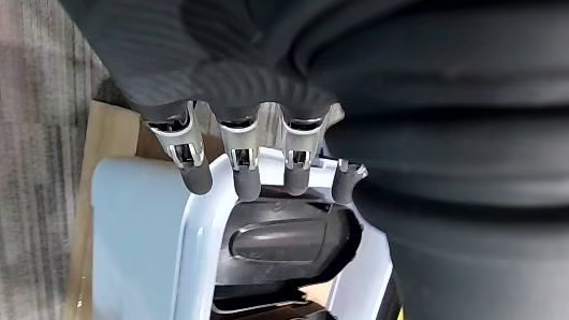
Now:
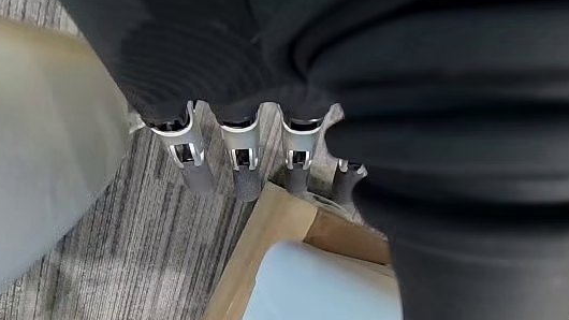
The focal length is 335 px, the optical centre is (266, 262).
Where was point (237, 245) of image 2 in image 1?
[81, 178]
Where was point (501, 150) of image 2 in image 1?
on the gripper
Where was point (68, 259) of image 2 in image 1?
out of view
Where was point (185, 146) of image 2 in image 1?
on the gripper
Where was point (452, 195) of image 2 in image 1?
on the gripper
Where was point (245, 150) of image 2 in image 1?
on the gripper
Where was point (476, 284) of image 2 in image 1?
on the gripper
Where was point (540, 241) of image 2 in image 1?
on the gripper
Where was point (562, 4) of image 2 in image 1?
on the gripper
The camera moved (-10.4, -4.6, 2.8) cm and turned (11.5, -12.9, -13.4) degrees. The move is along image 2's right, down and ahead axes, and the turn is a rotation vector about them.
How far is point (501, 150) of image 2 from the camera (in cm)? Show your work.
Match in image 1: it moves with the camera, so can't triangulate
Estimated depth ≈ 4.5 cm
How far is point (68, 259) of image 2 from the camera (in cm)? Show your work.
Match in image 1: out of view, so can't triangulate
Estimated depth ≈ 56.1 cm
